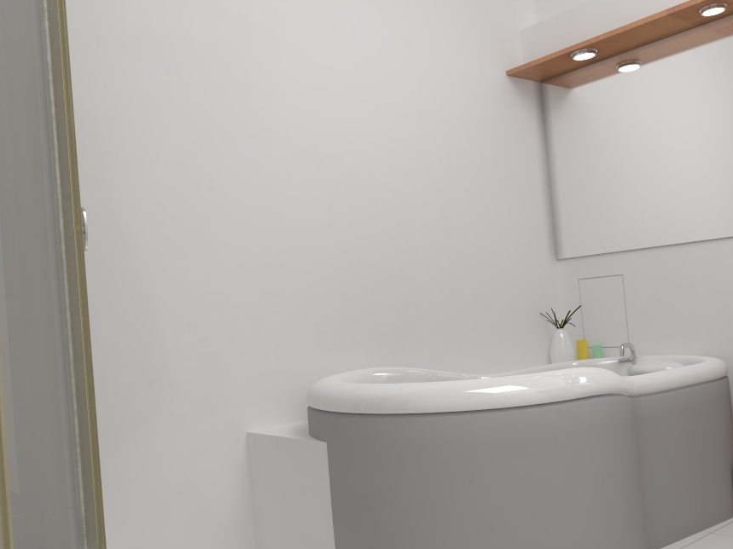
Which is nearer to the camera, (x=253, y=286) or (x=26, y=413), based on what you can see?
(x=26, y=413)

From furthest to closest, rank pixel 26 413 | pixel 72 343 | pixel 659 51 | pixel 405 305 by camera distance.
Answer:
1. pixel 659 51
2. pixel 405 305
3. pixel 26 413
4. pixel 72 343

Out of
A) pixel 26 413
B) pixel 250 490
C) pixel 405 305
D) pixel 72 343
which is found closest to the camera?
pixel 72 343

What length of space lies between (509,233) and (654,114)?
0.80 metres

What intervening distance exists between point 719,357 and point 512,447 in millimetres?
1639

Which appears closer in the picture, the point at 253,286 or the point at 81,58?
the point at 81,58

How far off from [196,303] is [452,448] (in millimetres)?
999

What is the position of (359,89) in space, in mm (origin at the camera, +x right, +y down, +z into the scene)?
(-28, -732, 3023)

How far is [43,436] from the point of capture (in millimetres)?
2052

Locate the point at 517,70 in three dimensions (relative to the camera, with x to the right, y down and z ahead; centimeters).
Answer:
(71, -96, 359)

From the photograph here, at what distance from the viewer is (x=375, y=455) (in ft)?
6.71

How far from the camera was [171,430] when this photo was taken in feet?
7.77

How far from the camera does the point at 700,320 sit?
10.6 feet

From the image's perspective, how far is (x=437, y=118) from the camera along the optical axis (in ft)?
10.8

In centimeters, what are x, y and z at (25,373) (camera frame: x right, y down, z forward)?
(-96, 28, 209)

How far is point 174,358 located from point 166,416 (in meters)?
0.18

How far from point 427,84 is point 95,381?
188cm

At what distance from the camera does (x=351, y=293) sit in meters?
2.90

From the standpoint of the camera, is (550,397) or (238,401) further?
(238,401)

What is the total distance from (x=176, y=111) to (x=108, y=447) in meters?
1.10

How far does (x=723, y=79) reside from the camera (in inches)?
123

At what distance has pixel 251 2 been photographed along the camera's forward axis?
8.94ft

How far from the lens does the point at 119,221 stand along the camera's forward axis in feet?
7.63
